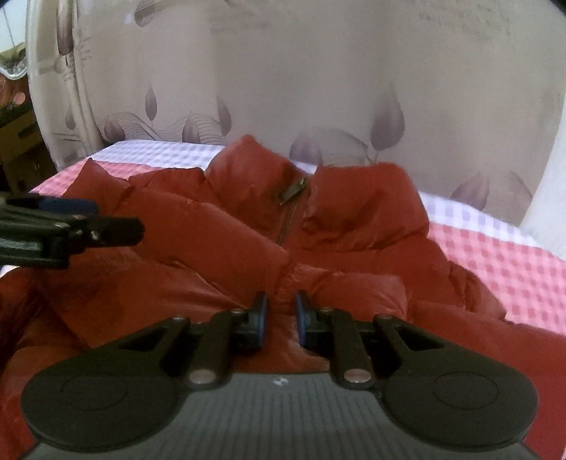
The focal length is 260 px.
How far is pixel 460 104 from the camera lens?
19.8 centimetres

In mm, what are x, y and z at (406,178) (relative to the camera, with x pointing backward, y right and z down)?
(-212, 107, -54)

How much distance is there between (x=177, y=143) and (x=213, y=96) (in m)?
0.161

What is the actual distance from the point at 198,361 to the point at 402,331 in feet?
0.202

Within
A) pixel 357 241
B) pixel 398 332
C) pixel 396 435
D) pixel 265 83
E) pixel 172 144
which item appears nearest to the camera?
pixel 396 435

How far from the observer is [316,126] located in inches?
12.14

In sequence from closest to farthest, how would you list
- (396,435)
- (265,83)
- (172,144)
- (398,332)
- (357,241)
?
(396,435), (398,332), (357,241), (265,83), (172,144)

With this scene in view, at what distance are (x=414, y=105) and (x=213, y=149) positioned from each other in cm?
33.0

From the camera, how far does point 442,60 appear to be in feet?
0.591

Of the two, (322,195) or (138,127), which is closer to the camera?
(322,195)

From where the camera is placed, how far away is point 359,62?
0.228 metres

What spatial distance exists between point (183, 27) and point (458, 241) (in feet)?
1.635

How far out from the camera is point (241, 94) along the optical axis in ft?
1.043

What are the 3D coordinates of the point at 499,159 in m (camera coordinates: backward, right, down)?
(-0.205, 0.231, -0.086)

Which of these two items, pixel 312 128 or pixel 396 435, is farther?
pixel 312 128

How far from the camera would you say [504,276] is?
217 mm

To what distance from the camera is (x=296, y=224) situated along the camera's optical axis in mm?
226

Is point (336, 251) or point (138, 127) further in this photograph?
point (138, 127)

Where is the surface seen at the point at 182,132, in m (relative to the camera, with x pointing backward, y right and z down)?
(-0.454, -0.197, -0.204)

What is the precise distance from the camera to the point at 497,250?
24.1cm

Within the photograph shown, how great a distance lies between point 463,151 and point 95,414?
1.076 feet

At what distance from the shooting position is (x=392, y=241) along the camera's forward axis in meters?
0.203

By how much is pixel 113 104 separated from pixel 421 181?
64.7 centimetres
